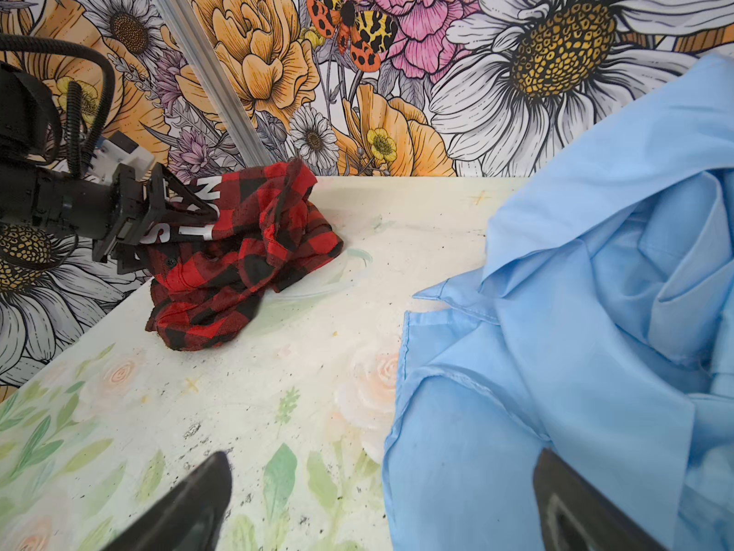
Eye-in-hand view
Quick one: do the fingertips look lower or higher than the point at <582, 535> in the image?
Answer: higher
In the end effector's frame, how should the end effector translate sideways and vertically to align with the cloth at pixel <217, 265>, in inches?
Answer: 7.6 left, then 2.2 down
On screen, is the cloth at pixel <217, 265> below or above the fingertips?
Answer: above
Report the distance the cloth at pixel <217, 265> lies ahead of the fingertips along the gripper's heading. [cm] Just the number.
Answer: 28.4
